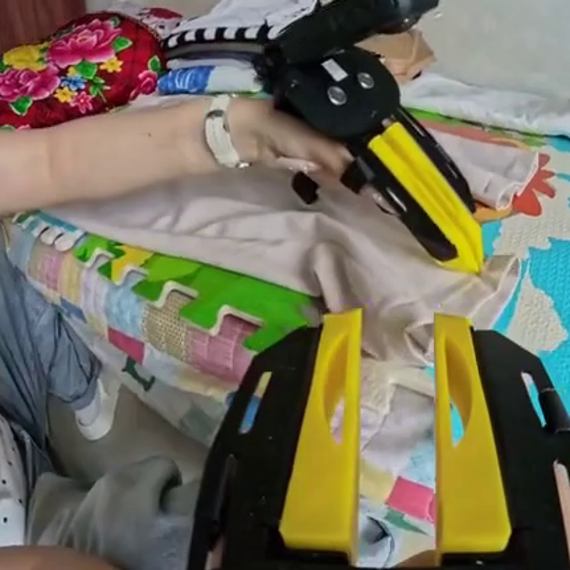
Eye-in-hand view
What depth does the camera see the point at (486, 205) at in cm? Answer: 52.7 centimeters
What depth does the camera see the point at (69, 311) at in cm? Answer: 75.8 centimeters
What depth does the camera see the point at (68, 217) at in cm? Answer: 75.2 centimeters
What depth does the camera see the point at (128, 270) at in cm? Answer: 57.2 centimeters
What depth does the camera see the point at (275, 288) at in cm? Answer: 46.3 centimeters
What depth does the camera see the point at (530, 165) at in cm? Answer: 59.3 centimeters
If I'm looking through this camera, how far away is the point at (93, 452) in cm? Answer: 136.8 centimeters
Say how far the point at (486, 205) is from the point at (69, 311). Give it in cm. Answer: 83.4 centimeters
